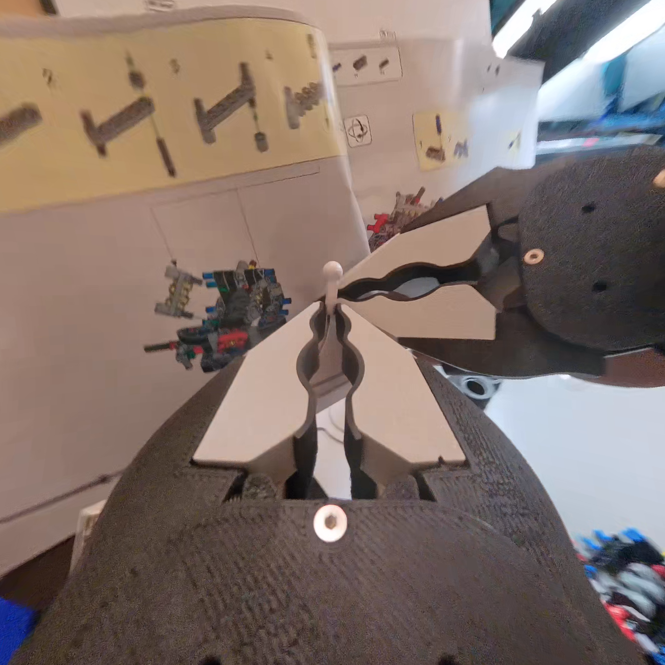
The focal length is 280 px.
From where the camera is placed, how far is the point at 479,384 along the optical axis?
1.220 ft

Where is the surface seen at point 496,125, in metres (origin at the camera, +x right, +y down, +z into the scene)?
(0.143, -0.181, 0.244)

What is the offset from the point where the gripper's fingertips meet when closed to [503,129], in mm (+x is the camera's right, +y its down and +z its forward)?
(154, -168, 98)

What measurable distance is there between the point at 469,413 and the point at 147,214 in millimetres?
146

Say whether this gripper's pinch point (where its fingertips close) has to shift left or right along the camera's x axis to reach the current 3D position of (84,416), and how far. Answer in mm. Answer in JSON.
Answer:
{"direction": "left", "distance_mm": 109}

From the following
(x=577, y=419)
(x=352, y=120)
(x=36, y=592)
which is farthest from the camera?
(x=577, y=419)

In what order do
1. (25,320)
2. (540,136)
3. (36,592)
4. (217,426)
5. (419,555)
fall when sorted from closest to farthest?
(419,555), (217,426), (25,320), (36,592), (540,136)

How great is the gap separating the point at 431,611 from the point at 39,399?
158 mm

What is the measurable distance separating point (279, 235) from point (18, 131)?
100mm

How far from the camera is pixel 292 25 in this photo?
13.3 centimetres

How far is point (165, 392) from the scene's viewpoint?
0.440 ft

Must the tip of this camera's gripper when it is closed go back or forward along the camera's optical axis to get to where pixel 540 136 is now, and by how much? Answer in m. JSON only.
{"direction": "forward", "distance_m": 0.262}

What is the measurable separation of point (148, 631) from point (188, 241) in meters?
0.130

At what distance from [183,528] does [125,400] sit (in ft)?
0.334

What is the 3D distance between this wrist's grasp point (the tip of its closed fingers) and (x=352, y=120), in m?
0.120

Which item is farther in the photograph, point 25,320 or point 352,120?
point 352,120

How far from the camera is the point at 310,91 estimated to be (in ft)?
0.471

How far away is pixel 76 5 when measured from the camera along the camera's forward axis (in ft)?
0.357

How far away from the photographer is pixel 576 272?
96mm

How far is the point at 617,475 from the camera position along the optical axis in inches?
11.67

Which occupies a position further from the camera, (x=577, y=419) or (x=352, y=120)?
(x=577, y=419)

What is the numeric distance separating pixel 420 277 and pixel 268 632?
0.461 ft

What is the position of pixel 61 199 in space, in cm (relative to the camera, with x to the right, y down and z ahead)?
(-10.7, -5.2, 11.0)

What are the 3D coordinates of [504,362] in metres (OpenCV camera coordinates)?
(0.066, 0.011, 0.108)

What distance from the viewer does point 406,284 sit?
0.545 feet

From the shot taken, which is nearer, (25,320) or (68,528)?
(25,320)

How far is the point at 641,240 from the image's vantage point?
88 millimetres
